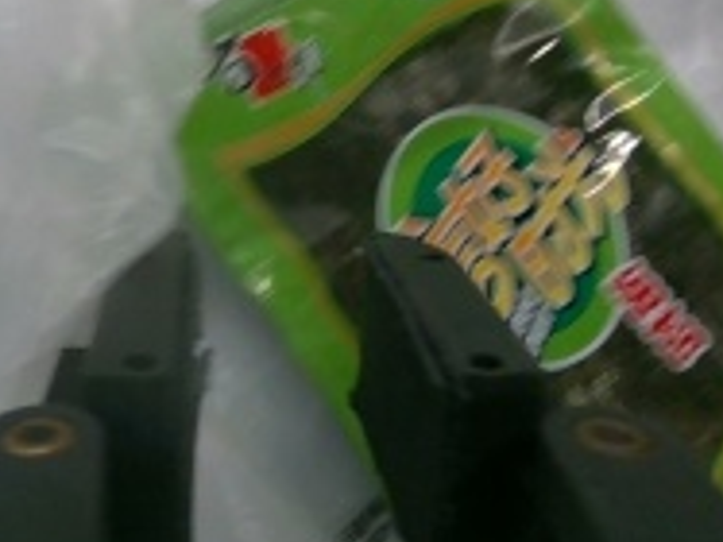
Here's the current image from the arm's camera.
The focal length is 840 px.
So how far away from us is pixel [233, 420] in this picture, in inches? ~5.5 inches
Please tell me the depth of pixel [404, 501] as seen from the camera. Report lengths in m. ~0.088 metres
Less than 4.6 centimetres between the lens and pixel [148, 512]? No
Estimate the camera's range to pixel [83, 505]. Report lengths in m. ~0.059 metres
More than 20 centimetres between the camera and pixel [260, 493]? No
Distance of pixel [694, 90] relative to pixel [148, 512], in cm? ~17.5 centimetres
